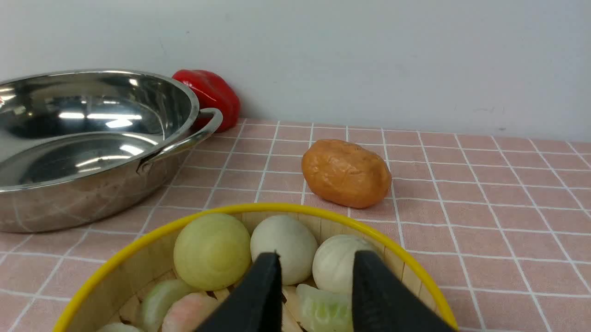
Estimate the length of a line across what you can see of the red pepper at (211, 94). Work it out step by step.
True span ≈ 8.6 cm
Edge pixels: (191, 70), (235, 124)
Span in pixels = sqrt((235 - 191)^2 + (124 - 70)^2) = 70 px
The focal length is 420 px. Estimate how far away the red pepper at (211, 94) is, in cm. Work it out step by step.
Distance = focal length * true span / span in pixels = 420 * 8.6 / 70 = 51.6 cm
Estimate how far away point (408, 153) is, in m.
0.513
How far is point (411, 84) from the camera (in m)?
0.539
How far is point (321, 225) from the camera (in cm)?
31.6
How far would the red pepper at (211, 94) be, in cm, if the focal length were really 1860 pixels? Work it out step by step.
Distance = focal length * true span / span in pixels = 1860 * 8.6 / 70 = 228.5 cm
